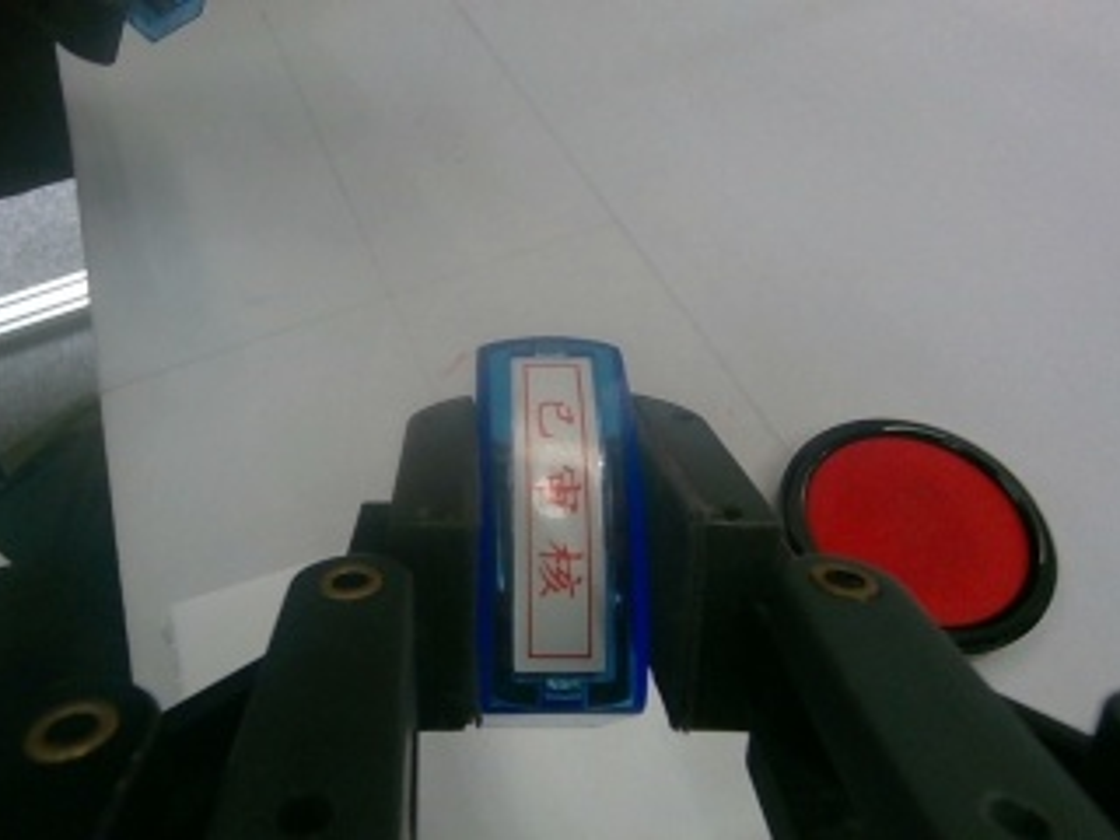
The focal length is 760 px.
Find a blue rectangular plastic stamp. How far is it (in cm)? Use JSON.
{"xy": [561, 586], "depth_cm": 8.8}
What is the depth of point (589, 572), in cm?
8.9
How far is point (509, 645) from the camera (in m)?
0.088
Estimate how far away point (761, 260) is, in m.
0.277
